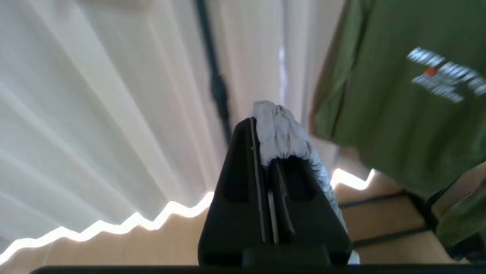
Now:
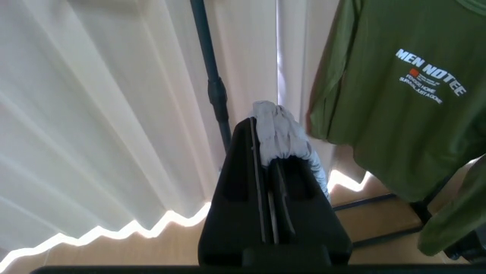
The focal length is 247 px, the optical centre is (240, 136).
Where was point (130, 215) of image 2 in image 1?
[133, 206]
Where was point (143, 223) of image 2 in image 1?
[145, 214]
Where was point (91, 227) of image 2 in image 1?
[93, 222]
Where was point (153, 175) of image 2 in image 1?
[154, 170]
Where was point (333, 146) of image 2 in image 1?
[337, 145]
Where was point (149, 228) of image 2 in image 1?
[152, 219]
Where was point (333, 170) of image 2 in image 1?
[337, 169]
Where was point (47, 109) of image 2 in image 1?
[46, 104]
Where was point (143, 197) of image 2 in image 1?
[145, 192]
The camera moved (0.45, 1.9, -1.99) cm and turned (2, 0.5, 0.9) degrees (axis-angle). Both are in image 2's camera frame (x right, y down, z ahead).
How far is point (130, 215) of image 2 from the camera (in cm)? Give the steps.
Match in image 1: (133, 206)
Lens distortion: small
With the camera's turn undone = (133, 206) rotated by (-2, -0.5, -0.9) degrees = (130, 217)
Parallax in y = 217 - 215 = 2 px, too small to triangulate
Depth by eye ≈ 111.4 cm
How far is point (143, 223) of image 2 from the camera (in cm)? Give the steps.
Match in image 1: (145, 214)
Lens distortion: small
With the camera's turn undone = (145, 214) rotated by (-2, -0.5, -0.9) degrees = (143, 225)
Parallax in y = 225 - 223 = 2 px, too small to triangulate
Depth by eye ≈ 113.2 cm
